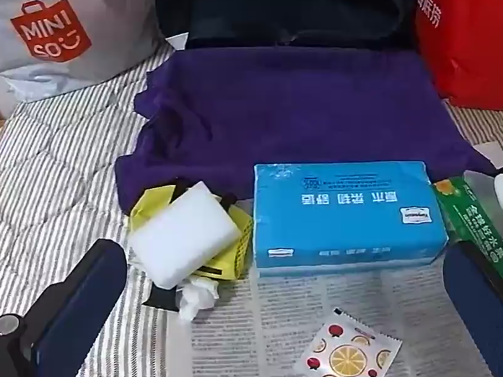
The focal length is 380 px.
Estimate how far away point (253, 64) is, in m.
0.492
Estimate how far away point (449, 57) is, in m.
0.437
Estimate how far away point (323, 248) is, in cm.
27.5
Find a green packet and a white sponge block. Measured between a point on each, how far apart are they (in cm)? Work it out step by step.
Green packet: at (464, 216), depth ≈ 30.0 cm
White sponge block: at (192, 228), depth ≈ 28.2 cm
Offset across the image ≈ 22.8 cm
Depth offset = 30.0 - 28.2 = 1.8 cm
Distance = √(offset across the image² + depth offset²) = √(22.8² + 1.8²) = 22.9 cm
